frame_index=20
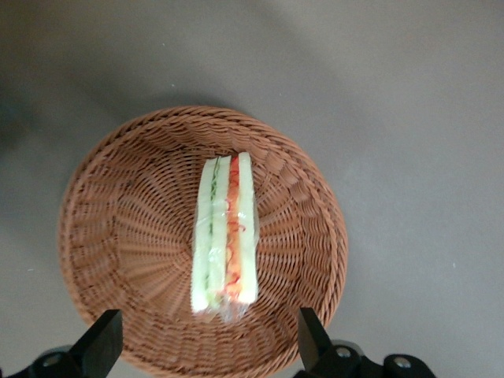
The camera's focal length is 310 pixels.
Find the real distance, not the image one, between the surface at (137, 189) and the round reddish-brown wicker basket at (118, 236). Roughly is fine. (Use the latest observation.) about 6 centimeters
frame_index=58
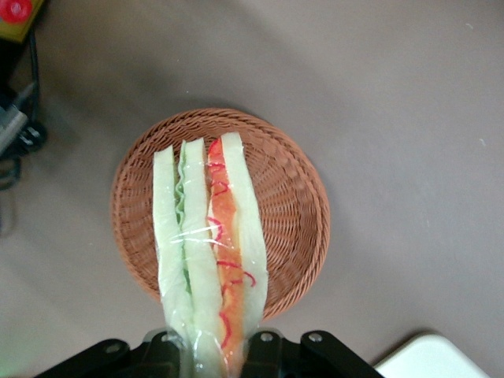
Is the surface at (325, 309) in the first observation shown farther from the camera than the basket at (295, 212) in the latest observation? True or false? false
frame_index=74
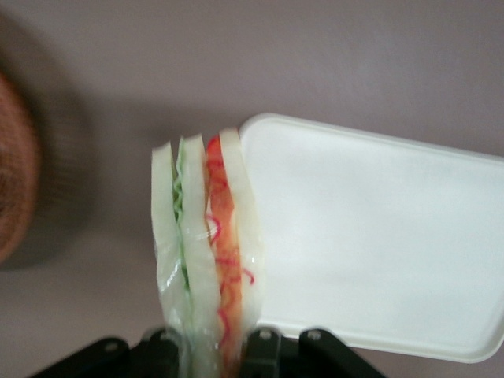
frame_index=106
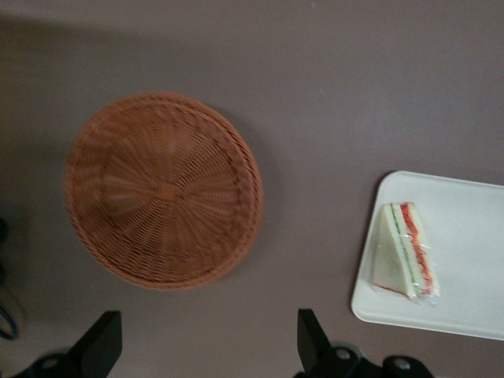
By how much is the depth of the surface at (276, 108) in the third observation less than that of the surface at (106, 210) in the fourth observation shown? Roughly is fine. 17 centimeters
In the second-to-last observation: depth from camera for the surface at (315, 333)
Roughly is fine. about 11 centimeters
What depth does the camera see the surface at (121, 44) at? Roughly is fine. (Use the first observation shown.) about 33 centimeters
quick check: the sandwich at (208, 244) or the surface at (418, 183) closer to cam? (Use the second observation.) the sandwich at (208, 244)
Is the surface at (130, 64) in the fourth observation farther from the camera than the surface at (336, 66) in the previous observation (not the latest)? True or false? true
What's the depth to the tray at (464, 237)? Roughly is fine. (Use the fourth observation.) about 49 centimeters
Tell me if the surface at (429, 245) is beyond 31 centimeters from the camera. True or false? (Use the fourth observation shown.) true
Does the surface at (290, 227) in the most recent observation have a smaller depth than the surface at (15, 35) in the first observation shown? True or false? false
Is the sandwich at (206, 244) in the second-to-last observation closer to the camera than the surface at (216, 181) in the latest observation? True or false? true
